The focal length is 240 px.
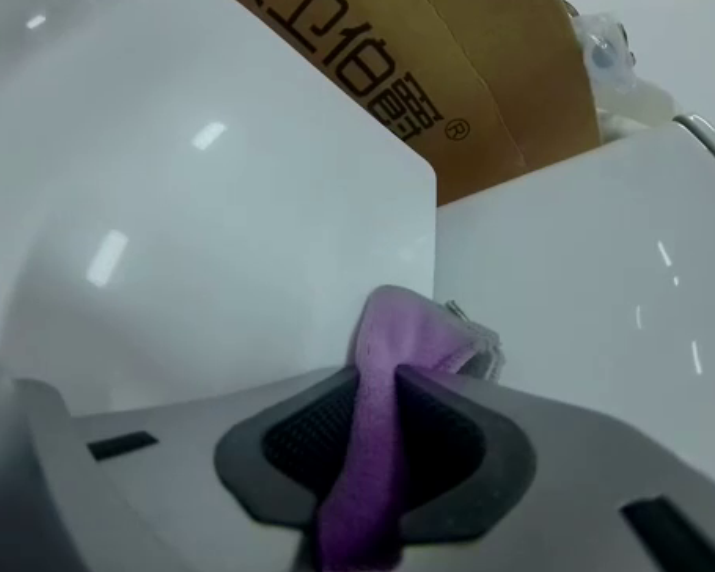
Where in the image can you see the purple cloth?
(382, 434)

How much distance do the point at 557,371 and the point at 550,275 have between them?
0.069 m

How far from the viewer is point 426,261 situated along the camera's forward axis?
180 mm

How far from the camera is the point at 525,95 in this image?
0.620ft

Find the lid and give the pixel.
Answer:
[170,183]

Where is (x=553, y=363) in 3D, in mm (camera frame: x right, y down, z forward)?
(125, 54, 124)

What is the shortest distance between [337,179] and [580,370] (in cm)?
19.9

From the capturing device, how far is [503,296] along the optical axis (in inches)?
6.65

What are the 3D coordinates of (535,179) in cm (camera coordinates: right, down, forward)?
(17.3, -9.9, 18.0)

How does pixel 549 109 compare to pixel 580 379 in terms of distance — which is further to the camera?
pixel 549 109

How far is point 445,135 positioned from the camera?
27.4cm

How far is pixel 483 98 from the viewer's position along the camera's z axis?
8.37 inches

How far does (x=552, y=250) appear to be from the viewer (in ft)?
0.486

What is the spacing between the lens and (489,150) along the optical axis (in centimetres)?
27.5

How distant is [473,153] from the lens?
286mm

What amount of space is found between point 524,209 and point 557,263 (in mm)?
65

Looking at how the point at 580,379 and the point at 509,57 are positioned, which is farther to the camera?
the point at 509,57

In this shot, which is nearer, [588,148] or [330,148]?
[330,148]

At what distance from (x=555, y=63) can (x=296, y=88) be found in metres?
0.282
